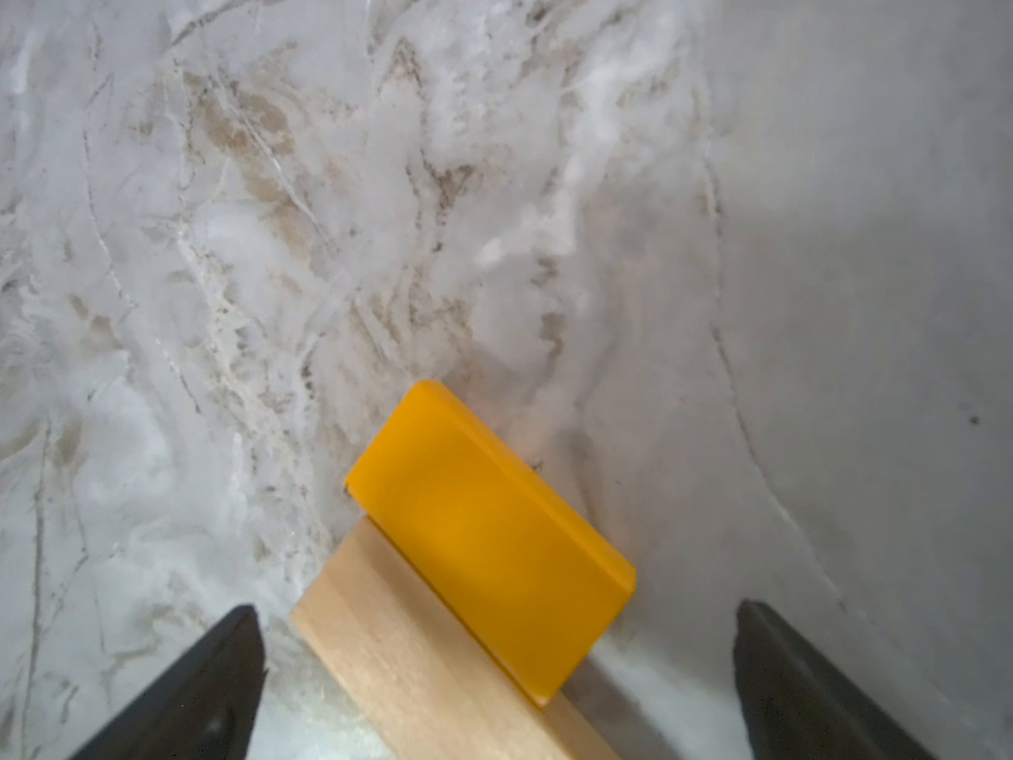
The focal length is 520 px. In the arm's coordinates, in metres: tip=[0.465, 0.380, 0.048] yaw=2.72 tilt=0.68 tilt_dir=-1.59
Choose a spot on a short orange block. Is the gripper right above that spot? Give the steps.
Short orange block: pixel (486, 542)
Going straight down, the gripper lands at: (515, 620)
Gap right in the picture ~ -0.006 m
Gap up in the picture ~ 0.013 m
Picture right, in the arm's axes = (cos(yaw), sin(yaw)) = (cos(2.72), sin(2.72)) = (-0.912, 0.409)
Picture up, in the arm's axes = (-sin(yaw), cos(yaw)) = (-0.409, -0.912)
Move = gap right * picture right + gap up * picture up = -0.006 * (-0.912, 0.409) + 0.013 * (-0.409, -0.912) = (0.000, -0.014) m
Goal = tip + move = (0.465, 0.380) + (0.000, -0.014) = (0.465, 0.366) m
Distance to move = sqrt(0.000**2 + (-0.014)**2) = 0.014 m
Lined up (within 0.02 m)? 0.014 < 0.02, so yes
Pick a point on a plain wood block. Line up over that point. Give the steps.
Plain wood block: pixel (453, 678)
Going straight down, the gripper lands at: (515, 620)
Gap right in the picture ~ -0.013 m
Gap up in the picture ~ -0.012 m
Picture right, in the arm's axes = (cos(yaw), sin(yaw)) = (cos(2.72), sin(2.72)) = (-0.912, 0.409)
Picture up, in the arm's axes = (-sin(yaw), cos(yaw)) = (-0.409, -0.912)
Move = gap right * picture right + gap up * picture up = -0.013 * (-0.912, 0.409) + (-0.012) * (-0.409, -0.912) = (0.017, 0.006) m
Goal = tip + move = (0.465, 0.380) + (0.017, 0.006) = (0.482, 0.386) m
Distance to move = sqrt(0.017**2 + 0.006**2) = 0.018 m
Lined up before moving (within 0.02 m)? 0.018 < 0.02, so yes
